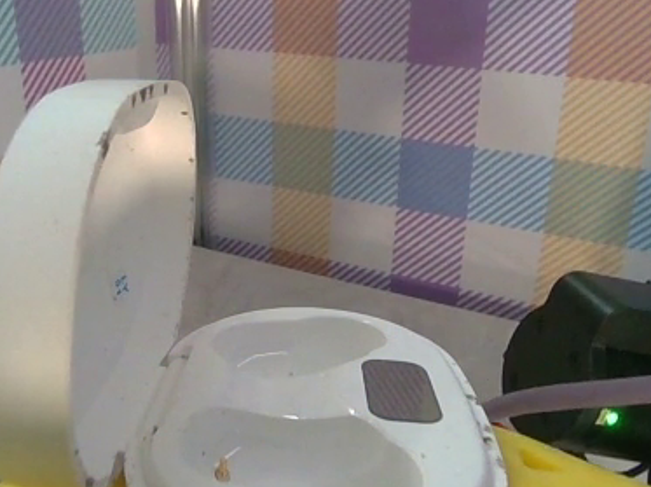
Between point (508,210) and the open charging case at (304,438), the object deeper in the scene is point (508,210).
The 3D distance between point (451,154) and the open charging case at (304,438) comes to 29.7in.
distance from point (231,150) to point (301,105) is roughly 5.0in
